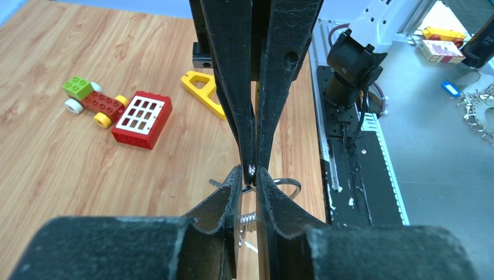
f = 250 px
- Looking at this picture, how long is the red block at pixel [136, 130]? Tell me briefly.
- Around 3.9 inches, longest side.
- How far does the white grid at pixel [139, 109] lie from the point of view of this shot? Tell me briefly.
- About 17.0 inches from the camera.
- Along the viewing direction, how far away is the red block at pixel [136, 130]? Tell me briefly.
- Approximately 16.0 inches.
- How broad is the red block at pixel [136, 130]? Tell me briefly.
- Best guess: 2.6 inches.
